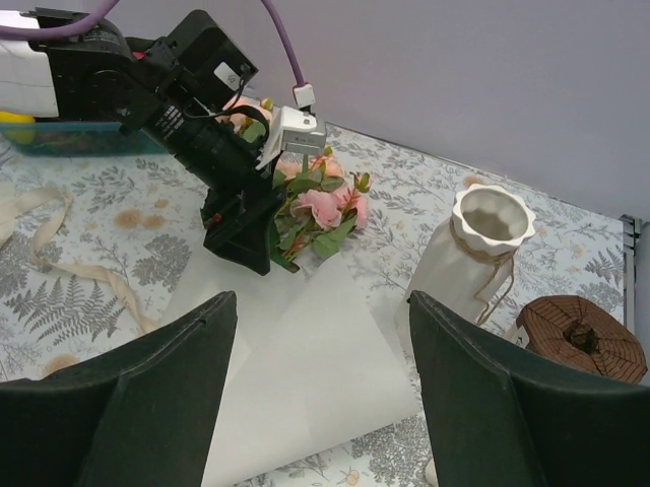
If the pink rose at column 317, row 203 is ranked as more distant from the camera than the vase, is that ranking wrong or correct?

correct

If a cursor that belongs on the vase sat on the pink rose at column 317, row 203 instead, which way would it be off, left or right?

left

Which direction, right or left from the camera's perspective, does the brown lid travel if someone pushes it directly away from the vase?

right

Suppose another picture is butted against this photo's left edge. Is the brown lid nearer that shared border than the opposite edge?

no

